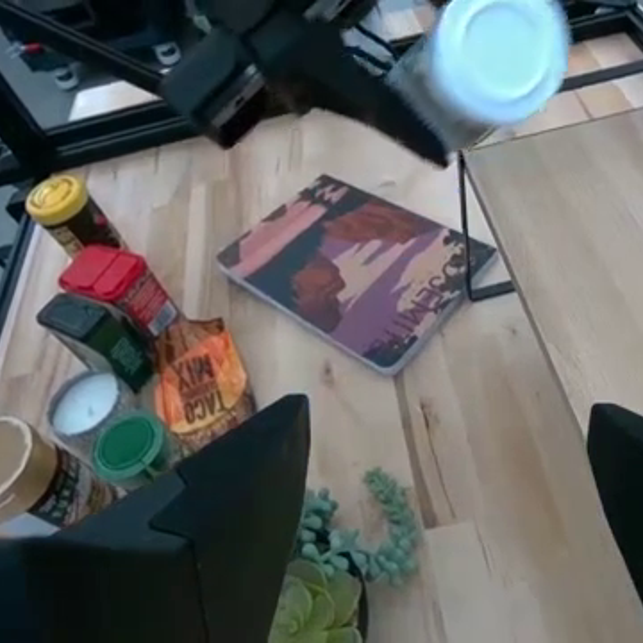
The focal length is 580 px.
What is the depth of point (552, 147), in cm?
36.1
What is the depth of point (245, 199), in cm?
60.8
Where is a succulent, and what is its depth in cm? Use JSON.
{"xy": [315, 617], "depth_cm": 28.2}
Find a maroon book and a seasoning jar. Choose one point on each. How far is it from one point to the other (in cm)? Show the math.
Maroon book: at (347, 259), depth: about 52.8 cm
Seasoning jar: at (61, 206), depth: about 47.4 cm
Offset in the image plane: about 23.5 cm
Depth offset = 52.8 - 47.4 = 5.4 cm
Distance = sqrt(offset in the image plane^2 + depth offset^2) = sqrt(23.5^2 + 5.4^2) = 24.1 cm
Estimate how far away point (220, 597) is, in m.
0.07
